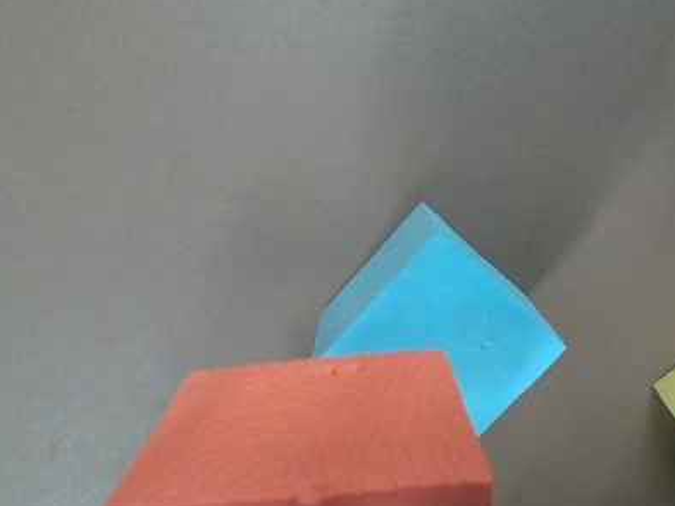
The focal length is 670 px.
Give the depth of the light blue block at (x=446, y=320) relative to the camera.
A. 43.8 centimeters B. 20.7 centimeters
B.
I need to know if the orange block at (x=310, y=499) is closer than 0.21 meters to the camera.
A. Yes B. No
A.
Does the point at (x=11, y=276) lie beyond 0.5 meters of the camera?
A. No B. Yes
A.
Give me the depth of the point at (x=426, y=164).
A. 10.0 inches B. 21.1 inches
A.
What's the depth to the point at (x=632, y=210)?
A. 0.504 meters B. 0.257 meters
B.
